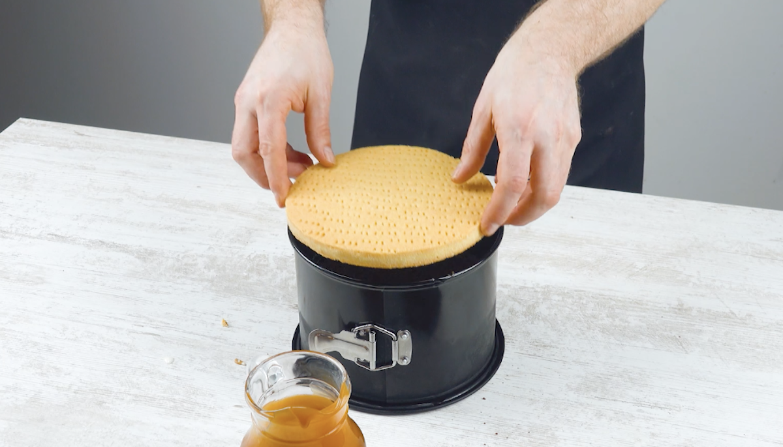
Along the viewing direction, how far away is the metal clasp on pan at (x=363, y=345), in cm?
Around 94.9 cm.
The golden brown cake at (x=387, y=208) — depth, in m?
About 0.963 m.
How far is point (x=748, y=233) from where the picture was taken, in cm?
It's roughly 119.7 cm from the lens.
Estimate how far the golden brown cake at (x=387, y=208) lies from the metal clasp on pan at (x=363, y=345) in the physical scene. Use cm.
Close to 11.6 cm.
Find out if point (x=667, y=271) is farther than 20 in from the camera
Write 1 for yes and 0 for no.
1
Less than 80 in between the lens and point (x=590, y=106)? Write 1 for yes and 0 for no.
1
